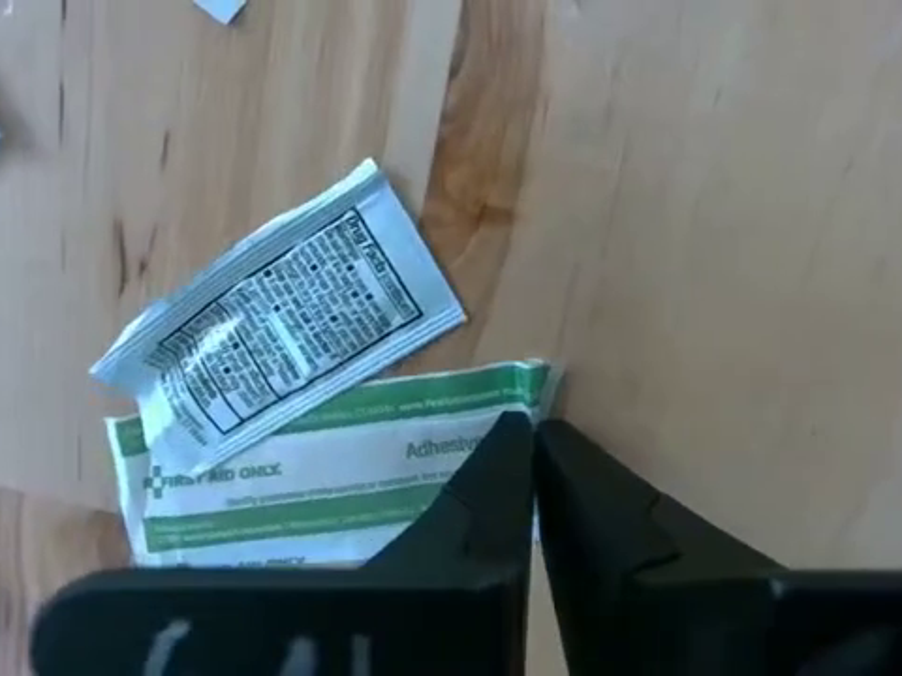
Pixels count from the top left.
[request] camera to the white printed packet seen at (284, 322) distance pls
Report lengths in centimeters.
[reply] The white printed packet seen at (284, 322) sits about 10.0 cm away.
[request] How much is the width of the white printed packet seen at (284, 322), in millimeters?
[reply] I'd put it at 29 mm.
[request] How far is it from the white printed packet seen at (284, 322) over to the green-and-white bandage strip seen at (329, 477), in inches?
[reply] Roughly 1.1 in.
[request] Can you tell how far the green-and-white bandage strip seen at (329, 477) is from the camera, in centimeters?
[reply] Its depth is about 10.4 cm.
